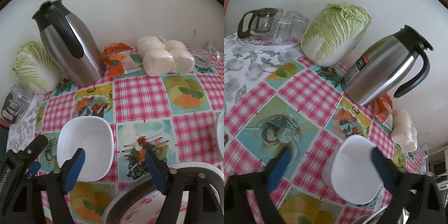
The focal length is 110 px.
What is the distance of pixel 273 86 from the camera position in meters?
0.196

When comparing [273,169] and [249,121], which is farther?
[249,121]

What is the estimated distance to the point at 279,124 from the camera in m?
0.171

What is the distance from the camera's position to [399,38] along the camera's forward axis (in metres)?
0.171

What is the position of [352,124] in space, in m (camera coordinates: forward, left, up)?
(0.265, -0.041, -0.031)

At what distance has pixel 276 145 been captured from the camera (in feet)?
0.497

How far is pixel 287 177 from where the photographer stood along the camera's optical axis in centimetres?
13.6

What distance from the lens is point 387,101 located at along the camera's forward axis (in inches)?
14.71

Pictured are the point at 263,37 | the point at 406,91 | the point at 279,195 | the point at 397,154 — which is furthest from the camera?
the point at 397,154

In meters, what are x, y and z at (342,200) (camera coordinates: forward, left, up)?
(0.159, -0.016, -0.174)

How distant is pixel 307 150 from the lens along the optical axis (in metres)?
0.177

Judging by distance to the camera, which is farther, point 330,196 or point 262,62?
point 262,62

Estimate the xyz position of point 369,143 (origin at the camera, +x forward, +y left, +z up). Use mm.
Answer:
(180, -59, -56)

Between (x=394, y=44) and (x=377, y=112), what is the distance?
206 millimetres

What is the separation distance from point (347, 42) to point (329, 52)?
0.054m

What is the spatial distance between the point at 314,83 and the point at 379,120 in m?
0.220

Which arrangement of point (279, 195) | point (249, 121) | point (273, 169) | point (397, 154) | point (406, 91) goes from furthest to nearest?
1. point (397, 154)
2. point (406, 91)
3. point (249, 121)
4. point (279, 195)
5. point (273, 169)

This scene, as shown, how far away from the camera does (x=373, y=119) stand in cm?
32.7

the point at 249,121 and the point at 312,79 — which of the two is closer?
the point at 249,121

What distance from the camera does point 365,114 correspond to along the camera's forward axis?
1.041 ft

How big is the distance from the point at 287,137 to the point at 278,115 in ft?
0.146

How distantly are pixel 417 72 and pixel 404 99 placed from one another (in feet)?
0.497

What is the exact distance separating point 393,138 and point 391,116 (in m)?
0.075
